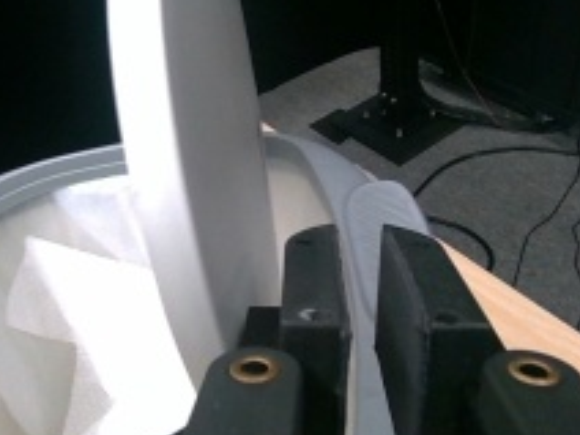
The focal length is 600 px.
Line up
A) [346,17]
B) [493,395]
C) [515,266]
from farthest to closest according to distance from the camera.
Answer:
1. [346,17]
2. [515,266]
3. [493,395]

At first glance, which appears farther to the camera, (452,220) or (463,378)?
(452,220)

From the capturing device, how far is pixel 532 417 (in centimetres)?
6.1

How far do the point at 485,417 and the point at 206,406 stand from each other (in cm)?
3.2

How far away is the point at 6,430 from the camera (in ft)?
0.86

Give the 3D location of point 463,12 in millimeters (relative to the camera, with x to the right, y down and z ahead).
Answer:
(467, -551, 1599)

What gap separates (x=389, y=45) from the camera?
5.447 ft

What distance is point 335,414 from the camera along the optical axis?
77 millimetres

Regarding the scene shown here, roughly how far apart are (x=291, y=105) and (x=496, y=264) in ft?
2.90

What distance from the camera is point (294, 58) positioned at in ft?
5.39

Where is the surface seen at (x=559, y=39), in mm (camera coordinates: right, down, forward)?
(680, -449, 1496)

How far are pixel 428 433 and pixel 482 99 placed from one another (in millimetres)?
1784

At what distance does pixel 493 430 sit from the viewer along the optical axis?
2.56 inches

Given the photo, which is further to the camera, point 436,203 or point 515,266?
point 436,203

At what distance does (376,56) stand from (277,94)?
380 mm

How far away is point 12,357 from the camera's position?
26.6 cm

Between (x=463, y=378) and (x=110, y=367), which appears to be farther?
(x=110, y=367)

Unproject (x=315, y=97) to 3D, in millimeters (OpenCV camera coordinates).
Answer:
(86, -396, 1968)

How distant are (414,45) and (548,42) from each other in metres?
0.35

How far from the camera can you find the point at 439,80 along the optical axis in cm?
180.1

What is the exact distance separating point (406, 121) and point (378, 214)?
5.445 ft

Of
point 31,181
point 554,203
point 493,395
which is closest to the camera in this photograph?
point 493,395

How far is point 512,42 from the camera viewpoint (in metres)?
1.57
